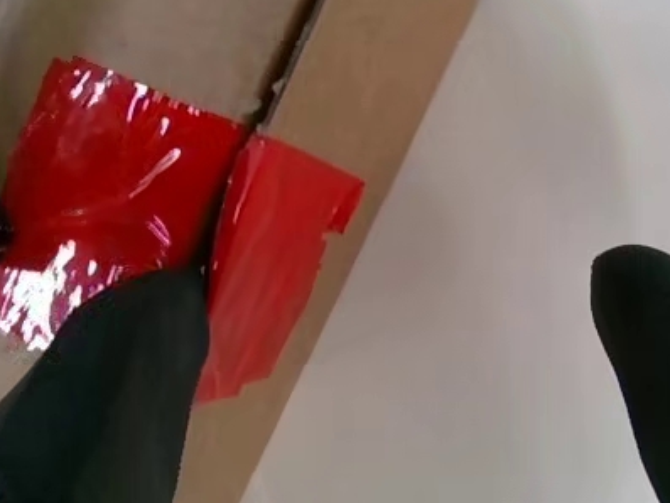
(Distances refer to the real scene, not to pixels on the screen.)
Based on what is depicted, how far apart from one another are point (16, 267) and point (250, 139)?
4.6 cm

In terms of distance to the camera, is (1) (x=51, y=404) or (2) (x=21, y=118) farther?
(2) (x=21, y=118)

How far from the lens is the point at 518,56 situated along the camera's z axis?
141mm

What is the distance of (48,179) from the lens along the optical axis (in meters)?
0.111

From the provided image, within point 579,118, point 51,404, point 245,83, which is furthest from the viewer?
point 579,118

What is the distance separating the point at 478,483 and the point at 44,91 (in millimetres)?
113

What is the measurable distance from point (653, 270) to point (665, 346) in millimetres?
11

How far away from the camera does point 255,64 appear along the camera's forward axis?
0.334ft

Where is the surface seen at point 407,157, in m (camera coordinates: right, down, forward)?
(0.016, -0.022, 0.151)

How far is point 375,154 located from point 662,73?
2.38 inches

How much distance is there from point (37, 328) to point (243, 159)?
4.4 centimetres

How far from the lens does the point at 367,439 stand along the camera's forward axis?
152 mm

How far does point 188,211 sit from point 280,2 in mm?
35

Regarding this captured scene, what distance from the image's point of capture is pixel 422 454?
146 mm

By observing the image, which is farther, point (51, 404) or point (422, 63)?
point (422, 63)

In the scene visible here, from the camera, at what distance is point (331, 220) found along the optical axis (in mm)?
131

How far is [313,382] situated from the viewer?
0.519 feet

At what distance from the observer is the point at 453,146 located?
0.146m

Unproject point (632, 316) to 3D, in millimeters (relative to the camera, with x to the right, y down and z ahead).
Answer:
(40, 9, 87)

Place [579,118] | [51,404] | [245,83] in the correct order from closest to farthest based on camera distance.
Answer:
[51,404]
[245,83]
[579,118]

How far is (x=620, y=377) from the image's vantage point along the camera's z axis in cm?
9.2

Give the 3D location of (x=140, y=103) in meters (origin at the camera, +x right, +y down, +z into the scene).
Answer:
(-0.031, -0.024, 0.106)

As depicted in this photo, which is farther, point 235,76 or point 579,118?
point 579,118
